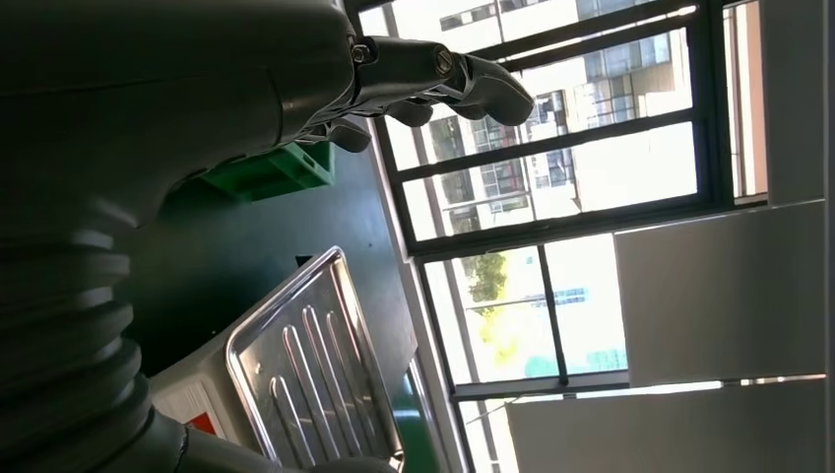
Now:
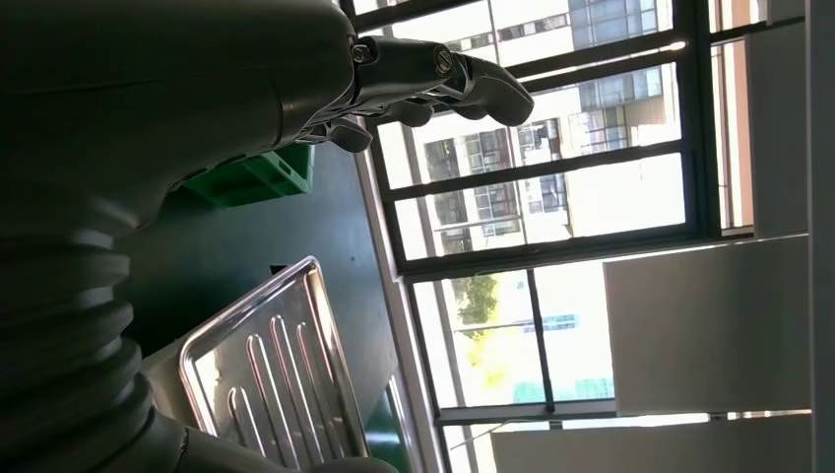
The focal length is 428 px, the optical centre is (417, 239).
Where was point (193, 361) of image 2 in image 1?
[237, 353]
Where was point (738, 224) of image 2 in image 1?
[751, 192]
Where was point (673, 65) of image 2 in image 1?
[682, 30]
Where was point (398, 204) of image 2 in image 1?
[406, 185]
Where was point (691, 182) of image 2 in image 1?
[703, 152]
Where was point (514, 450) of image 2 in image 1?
[530, 421]
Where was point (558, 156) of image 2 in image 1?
[564, 129]
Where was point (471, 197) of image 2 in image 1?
[477, 174]
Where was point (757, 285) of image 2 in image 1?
[771, 253]
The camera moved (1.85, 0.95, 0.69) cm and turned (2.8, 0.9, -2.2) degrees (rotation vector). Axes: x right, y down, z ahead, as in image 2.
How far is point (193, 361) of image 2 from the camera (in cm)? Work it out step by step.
Match in image 1: (237, 353)
Lens distortion: small
With the camera's turn undone = (237, 353) rotated by (-2.8, -0.9, 2.2) degrees = (222, 369)
Parallax in x = 222 − 193 = 29 px
Pixels from centre = 222 − 417 = -195 px
Depth = (focal length × move right − pixels from centre × move ahead) / parallax = (428 × 1.85 − (-195) × 0.69) / 29 = (791.8 − (-134.55)) / 29 = 926.35 / 29 = 31.9 cm
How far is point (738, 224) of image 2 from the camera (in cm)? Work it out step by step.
Match in image 1: (751, 192)
Lens distortion: small
With the camera's turn undone = (751, 192) rotated by (-2.8, -0.9, 2.2) degrees = (740, 226)
Parallax in x = 740 − 738 = 2 px, too small to triangulate
Depth by eye ≈ 210.2 cm
